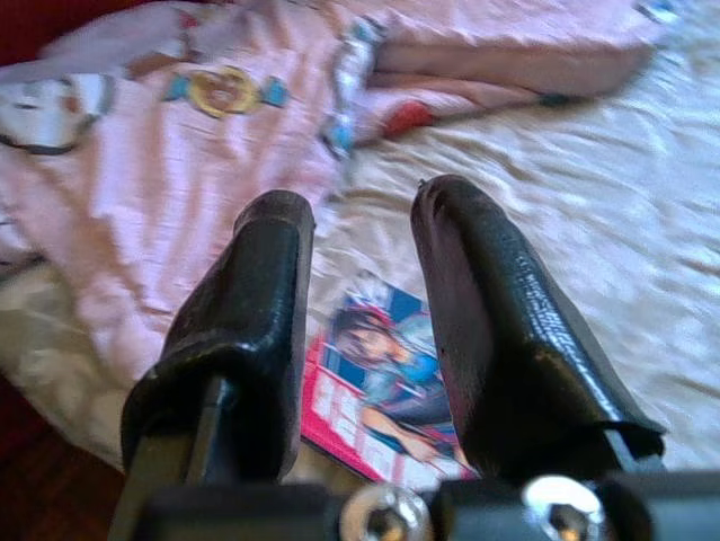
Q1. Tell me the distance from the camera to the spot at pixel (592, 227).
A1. 18.0 inches.

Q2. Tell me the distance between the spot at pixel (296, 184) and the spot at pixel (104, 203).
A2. 7.2 inches.

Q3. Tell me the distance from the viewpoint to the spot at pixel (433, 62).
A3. 21.7 inches.

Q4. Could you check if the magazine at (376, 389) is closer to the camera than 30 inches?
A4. Yes.

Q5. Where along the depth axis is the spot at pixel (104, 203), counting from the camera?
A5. 16.7 inches.

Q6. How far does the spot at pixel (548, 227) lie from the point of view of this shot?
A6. 18.1 inches.

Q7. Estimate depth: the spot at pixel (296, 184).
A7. 18.0 inches.

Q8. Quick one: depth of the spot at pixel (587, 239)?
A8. 17.7 inches.

